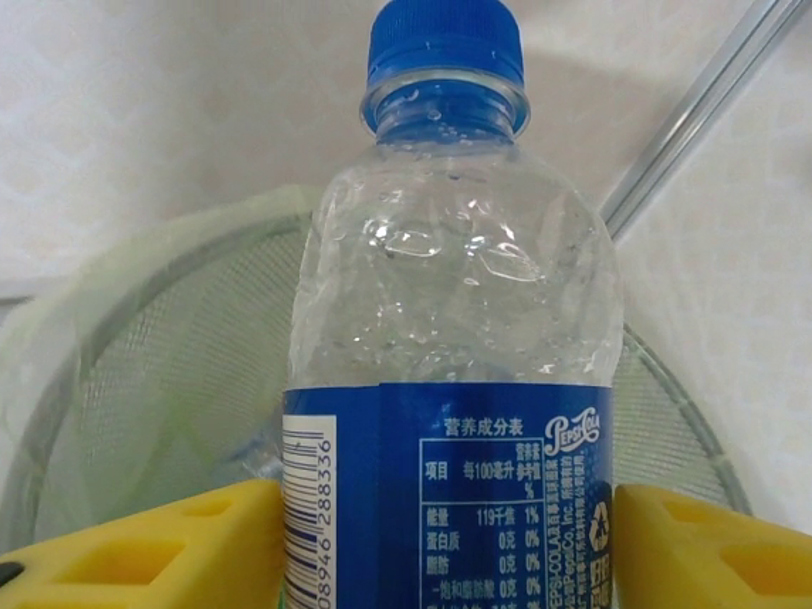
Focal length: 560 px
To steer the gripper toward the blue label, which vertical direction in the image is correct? up
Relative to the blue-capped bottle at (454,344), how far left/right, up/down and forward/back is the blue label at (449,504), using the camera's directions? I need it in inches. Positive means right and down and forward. [0.0, 0.8, -0.3]
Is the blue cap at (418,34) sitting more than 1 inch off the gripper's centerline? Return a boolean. true
